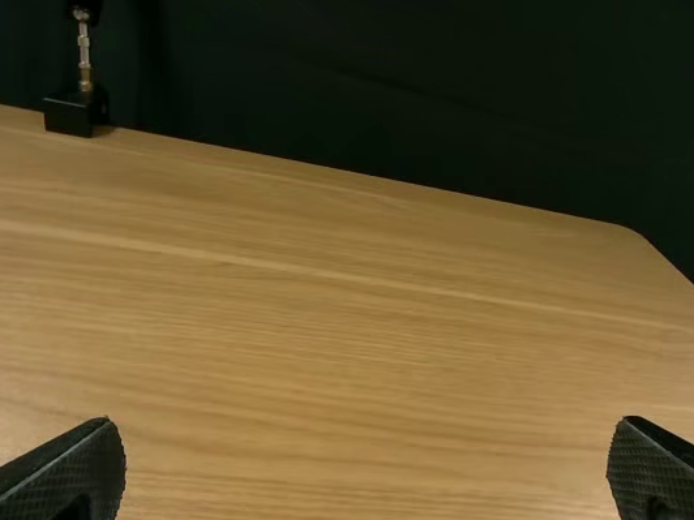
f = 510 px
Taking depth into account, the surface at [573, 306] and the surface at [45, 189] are 48.0 cm apart.
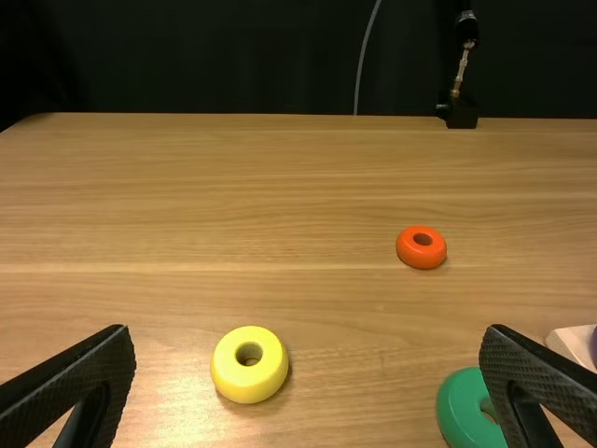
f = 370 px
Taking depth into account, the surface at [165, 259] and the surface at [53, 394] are 27.2 cm apart.
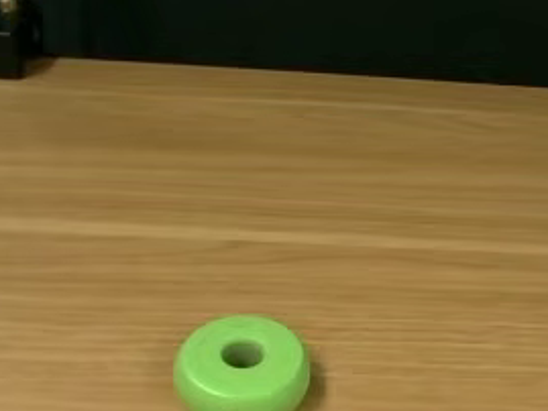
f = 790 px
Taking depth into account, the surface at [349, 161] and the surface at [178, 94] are 14.8 cm apart.
